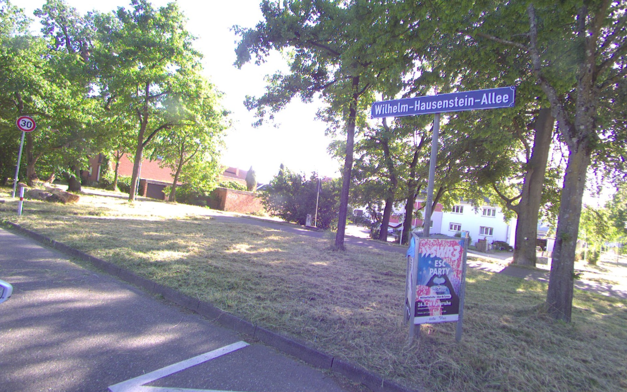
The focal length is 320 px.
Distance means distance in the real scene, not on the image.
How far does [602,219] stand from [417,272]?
51.6ft

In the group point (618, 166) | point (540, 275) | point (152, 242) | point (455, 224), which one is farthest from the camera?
point (455, 224)

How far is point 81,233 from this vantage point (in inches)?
299

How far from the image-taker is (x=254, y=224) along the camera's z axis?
17.9 m

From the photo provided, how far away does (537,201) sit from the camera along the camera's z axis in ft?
46.2

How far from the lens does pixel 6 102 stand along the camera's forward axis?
17.5 metres

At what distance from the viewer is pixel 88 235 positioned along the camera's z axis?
293 inches

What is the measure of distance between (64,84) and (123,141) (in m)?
4.06

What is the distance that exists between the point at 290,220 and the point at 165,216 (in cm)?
876

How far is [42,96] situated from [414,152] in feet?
76.5

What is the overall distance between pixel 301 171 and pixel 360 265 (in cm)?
1663

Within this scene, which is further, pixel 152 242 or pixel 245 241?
pixel 245 241

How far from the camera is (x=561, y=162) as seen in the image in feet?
57.2

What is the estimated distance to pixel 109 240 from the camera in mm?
7262

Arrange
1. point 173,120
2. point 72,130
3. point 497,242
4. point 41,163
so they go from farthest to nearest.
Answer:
point 497,242 → point 41,163 → point 72,130 → point 173,120

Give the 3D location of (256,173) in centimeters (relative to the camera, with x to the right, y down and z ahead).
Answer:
(-756, -389, 4168)

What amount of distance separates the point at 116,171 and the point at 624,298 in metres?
39.3

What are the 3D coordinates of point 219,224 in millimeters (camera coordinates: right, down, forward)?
(-4270, 870, 14461)

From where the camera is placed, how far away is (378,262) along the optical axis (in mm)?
8750

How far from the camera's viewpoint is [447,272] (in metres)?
3.48

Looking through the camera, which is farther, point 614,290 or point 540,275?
point 540,275

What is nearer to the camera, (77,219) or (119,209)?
(77,219)

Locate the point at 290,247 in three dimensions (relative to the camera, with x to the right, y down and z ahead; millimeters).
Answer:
(-746, 1259, 9978)
